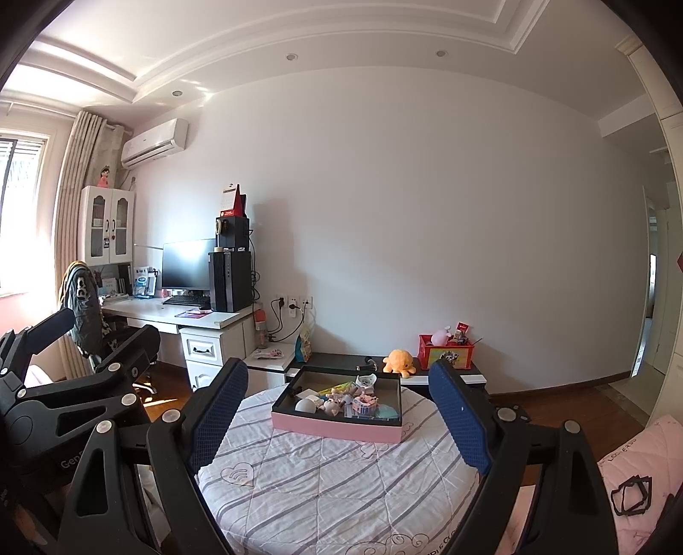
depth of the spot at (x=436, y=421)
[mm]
Estimated at 536 mm.
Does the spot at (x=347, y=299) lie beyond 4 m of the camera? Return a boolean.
False
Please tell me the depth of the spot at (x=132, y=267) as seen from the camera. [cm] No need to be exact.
199 cm or so.
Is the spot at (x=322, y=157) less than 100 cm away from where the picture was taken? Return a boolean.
False
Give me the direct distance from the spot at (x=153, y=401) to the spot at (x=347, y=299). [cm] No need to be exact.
It comes to 168 cm.
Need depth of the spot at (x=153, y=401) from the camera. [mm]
Around 1537 mm.
